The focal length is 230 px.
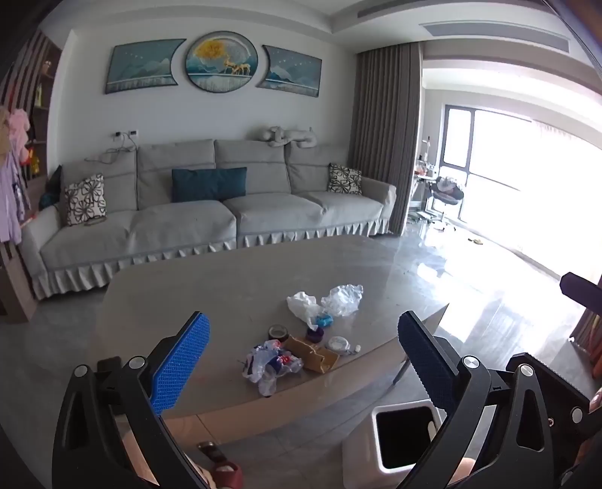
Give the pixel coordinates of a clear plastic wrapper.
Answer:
(342, 299)

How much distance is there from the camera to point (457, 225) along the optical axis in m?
3.39

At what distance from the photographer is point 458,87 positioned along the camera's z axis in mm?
2555

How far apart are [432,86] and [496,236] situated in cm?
295.1

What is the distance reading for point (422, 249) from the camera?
7.525 feet

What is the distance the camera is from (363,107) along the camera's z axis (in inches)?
97.50

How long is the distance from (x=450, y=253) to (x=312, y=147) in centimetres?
195.5

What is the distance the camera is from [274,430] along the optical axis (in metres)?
0.63

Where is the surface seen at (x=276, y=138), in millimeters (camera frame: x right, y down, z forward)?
(-250, -1126, 2100)

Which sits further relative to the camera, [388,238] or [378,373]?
[388,238]

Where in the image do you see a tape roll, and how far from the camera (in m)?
[277, 333], 0.548 m

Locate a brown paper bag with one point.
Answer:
(316, 354)

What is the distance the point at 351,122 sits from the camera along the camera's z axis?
2695 mm

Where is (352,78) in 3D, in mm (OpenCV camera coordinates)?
(680, -2329, 2416)

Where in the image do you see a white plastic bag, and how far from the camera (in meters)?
(303, 305), 0.617 meters

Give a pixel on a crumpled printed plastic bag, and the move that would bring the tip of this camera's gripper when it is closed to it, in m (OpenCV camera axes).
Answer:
(269, 361), offset (-0.062, 0.177, 0.280)

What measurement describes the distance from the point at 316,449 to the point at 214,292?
0.64 meters

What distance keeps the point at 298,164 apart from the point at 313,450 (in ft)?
7.61

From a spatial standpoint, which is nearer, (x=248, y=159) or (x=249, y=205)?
(x=249, y=205)

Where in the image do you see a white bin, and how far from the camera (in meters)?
[403, 438], 0.479 meters

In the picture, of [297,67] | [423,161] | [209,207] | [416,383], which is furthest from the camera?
[423,161]

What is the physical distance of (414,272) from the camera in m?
0.92

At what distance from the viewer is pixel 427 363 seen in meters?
0.08
